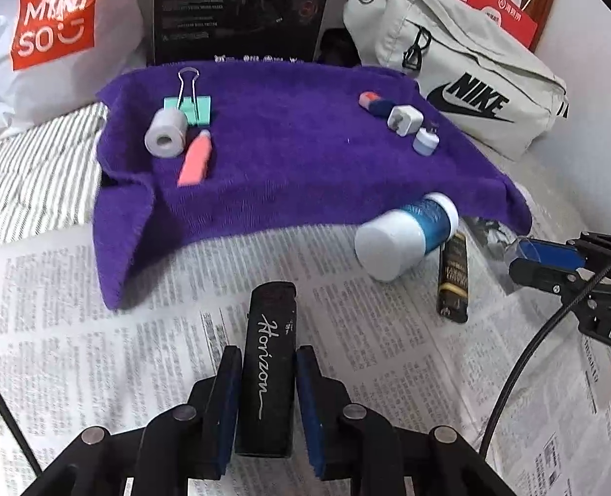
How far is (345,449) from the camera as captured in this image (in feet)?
0.214

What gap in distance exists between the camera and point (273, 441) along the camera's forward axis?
0.305 ft

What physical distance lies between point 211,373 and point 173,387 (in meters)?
0.020

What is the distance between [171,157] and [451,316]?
0.728 ft

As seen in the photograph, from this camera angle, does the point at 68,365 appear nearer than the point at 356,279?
Yes

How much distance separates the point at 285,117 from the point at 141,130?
0.431 ft

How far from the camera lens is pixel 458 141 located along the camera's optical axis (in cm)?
28.4

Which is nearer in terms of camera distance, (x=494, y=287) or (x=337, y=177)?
(x=337, y=177)

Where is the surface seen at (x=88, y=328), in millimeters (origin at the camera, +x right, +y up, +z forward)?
(-109, -39, 119)

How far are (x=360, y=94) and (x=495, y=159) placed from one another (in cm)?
22.6

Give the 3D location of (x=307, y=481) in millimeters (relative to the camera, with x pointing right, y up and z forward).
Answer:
(4, -100, 102)

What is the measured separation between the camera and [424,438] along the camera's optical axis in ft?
0.227

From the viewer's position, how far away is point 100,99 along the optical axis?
21.6 cm

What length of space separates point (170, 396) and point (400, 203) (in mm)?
181

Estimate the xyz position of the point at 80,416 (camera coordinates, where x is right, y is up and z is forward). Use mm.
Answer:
(-101, -76, 93)

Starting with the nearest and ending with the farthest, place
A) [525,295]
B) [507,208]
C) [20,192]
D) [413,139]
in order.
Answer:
[20,192]
[525,295]
[507,208]
[413,139]

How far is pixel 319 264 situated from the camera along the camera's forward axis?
0.582 feet

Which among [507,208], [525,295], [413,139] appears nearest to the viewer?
[525,295]

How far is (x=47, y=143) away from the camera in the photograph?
19.9 centimetres

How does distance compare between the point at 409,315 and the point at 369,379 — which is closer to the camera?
the point at 369,379

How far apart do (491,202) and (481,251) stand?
5.4 centimetres

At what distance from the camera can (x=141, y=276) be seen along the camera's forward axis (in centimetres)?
14.5

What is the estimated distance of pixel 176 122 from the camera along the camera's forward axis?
191 mm
